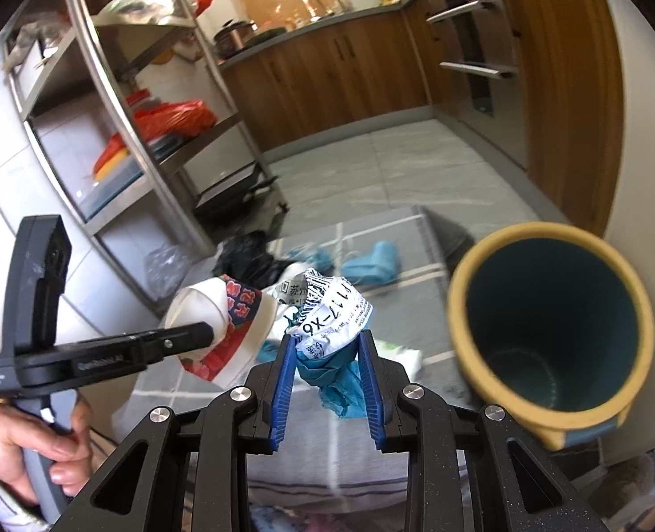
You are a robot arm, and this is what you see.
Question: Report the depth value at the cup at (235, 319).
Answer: 20.0 cm

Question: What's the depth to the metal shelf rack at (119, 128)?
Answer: 36.0 cm

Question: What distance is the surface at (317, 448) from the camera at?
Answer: 22.2 cm

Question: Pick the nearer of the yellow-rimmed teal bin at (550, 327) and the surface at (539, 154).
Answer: The yellow-rimmed teal bin at (550, 327)

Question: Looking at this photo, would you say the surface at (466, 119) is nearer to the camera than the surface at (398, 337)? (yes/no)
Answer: No

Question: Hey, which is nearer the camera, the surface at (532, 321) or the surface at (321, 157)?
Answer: The surface at (532, 321)

